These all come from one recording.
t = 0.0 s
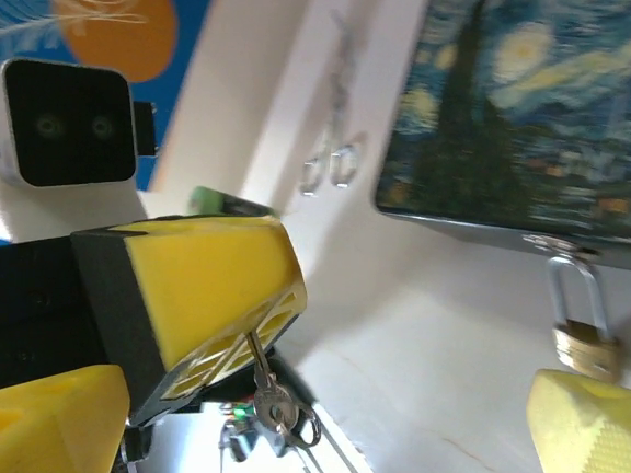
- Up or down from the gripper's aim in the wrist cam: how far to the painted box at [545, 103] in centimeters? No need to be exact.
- 4 centimetres up
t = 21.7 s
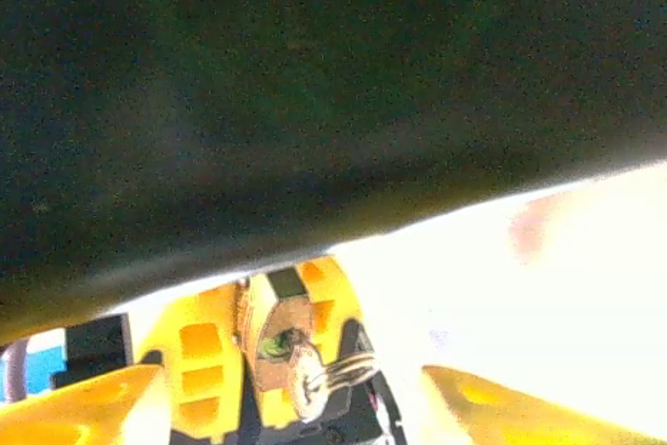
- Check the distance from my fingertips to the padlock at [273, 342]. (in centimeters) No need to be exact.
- 4 centimetres
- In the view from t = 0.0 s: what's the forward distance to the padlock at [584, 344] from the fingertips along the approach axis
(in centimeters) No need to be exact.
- 10 centimetres
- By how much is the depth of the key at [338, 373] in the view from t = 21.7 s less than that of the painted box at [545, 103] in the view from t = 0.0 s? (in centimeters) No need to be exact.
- 4 centimetres
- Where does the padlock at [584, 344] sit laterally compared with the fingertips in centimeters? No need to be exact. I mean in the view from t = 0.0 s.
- 13 centimetres right
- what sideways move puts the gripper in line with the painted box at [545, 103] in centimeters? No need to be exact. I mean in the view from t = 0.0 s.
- 10 centimetres right
